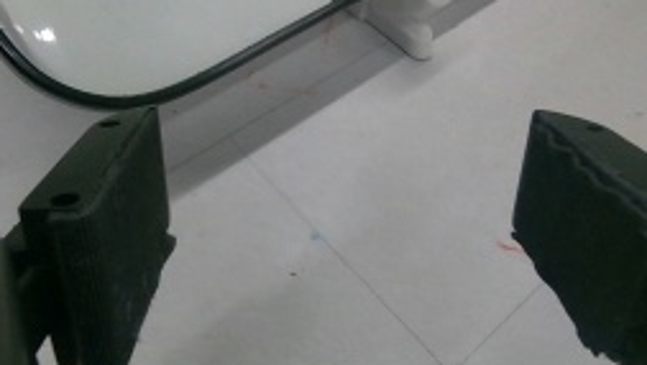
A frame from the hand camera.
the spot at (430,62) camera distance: 19 cm.
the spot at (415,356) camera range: 14 cm.
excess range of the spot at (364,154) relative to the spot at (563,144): 8 cm.
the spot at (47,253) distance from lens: 8 cm.
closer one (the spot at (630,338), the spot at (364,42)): The spot at (630,338).
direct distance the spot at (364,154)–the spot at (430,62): 5 cm.
